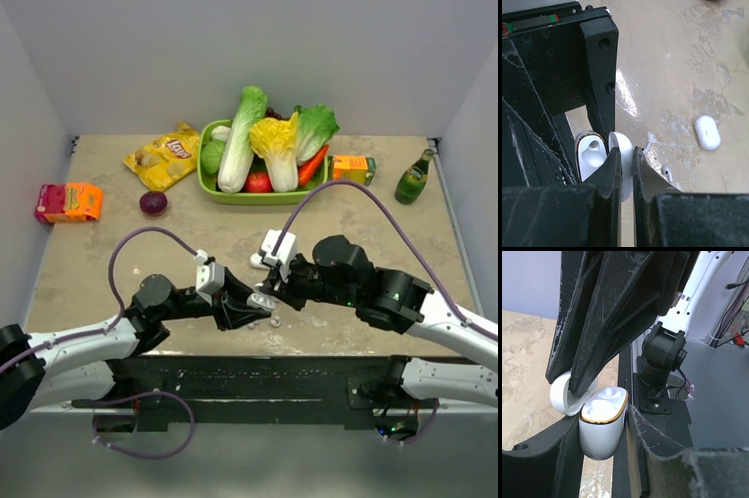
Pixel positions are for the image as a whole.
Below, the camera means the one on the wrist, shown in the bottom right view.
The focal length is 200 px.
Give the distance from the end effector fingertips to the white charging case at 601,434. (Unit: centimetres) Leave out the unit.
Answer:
4.5
